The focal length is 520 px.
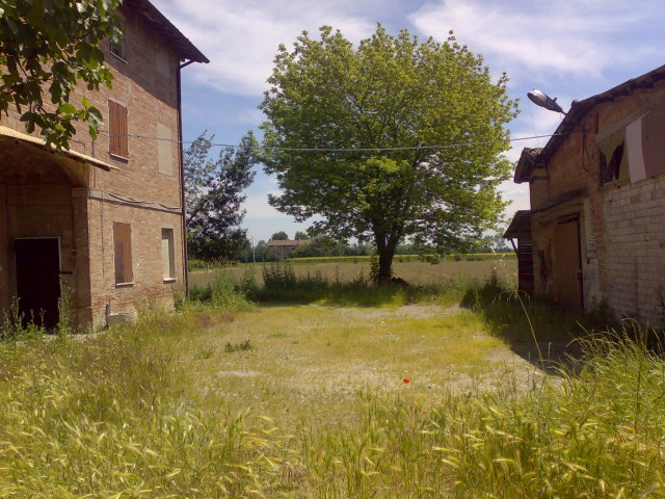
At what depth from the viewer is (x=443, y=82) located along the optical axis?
2053 centimetres

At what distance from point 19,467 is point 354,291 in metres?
17.6

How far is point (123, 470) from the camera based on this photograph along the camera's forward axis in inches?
123

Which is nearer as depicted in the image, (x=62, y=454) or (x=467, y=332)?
(x=62, y=454)

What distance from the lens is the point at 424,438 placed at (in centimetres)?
354

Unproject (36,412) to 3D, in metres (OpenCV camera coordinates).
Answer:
(-2.16, 1.19, 3.83)

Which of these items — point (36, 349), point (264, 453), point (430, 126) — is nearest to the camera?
point (264, 453)

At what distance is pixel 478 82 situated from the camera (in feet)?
69.9

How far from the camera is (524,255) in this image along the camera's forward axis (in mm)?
17875

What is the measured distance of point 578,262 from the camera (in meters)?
12.9

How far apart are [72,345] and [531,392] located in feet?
20.1

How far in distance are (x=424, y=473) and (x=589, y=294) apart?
9.96m

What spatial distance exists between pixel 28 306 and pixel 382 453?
1143 cm

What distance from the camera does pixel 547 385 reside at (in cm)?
373

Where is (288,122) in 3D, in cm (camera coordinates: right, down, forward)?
(-179, -516, 2120)

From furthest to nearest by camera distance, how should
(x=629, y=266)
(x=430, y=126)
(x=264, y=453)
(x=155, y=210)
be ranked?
(x=430, y=126) → (x=155, y=210) → (x=629, y=266) → (x=264, y=453)

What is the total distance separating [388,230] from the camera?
830 inches

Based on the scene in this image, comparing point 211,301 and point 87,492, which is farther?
point 211,301

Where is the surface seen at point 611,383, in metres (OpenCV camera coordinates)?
(2.05, 0.98, 3.84)

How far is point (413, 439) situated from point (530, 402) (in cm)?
85

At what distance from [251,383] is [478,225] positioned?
16.3 metres

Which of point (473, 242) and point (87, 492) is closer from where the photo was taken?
point (87, 492)

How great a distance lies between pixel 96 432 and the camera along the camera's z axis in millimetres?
3369
